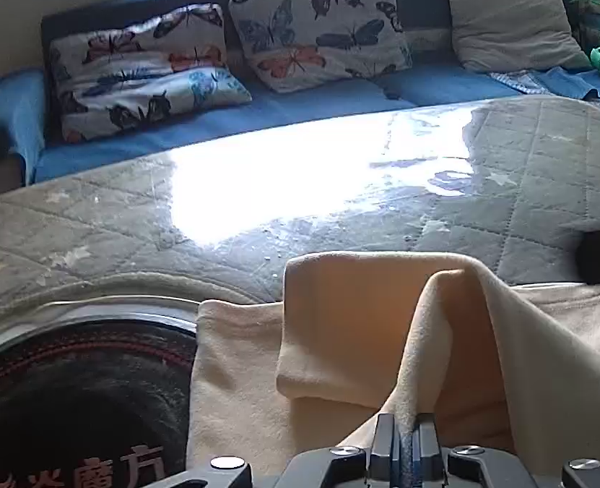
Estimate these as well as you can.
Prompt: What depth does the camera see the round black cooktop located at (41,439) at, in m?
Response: 0.226 m

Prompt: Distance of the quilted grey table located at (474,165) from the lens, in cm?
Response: 42.9 cm

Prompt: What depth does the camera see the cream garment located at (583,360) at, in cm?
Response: 16.4 cm

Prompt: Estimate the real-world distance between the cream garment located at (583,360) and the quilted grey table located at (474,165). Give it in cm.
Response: 28.9 cm

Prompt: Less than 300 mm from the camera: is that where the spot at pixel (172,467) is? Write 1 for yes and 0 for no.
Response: 1

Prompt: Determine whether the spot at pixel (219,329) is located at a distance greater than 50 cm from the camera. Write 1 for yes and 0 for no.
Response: 0

